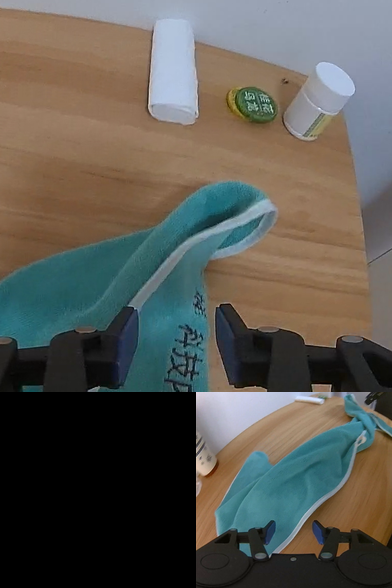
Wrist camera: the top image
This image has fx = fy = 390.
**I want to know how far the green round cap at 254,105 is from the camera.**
The depth is 33.4 cm.

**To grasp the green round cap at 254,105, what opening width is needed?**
Best guess: 5.0 cm.

